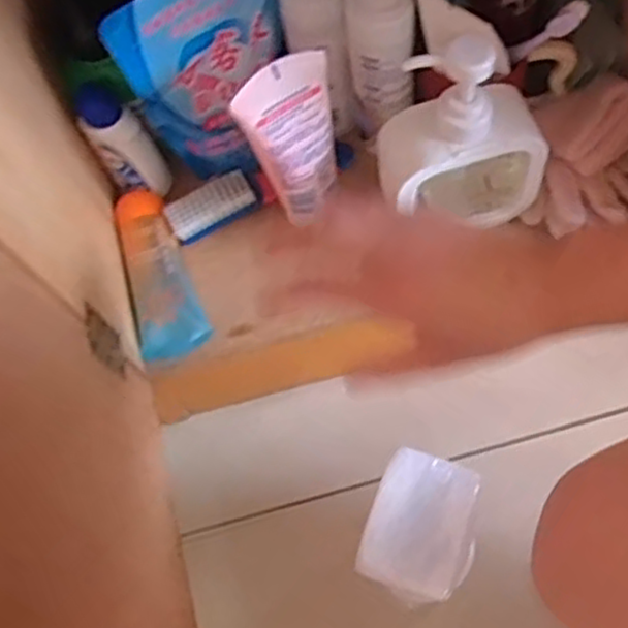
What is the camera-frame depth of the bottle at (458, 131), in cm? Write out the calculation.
Edges: (472, 33), (472, 225)
Actual span across the view ≈ 13.2 cm
Span in the image = 225 - 33 = 192 px
Focal length ≈ 750 px
Depth = focal length · actual span / span in the image = 750 · 13.2 / 192 = 51.6 cm
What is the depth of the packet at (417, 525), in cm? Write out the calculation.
Edges: (447, 460), (401, 598)
Actual span across the view ≈ 8.7 cm
Span in the image = √((447 - 401)² + (598 - 460)²) = 145 px
Depth = focal length · actual span / span in the image = 750 · 8.7 / 145 = 45.0 cm
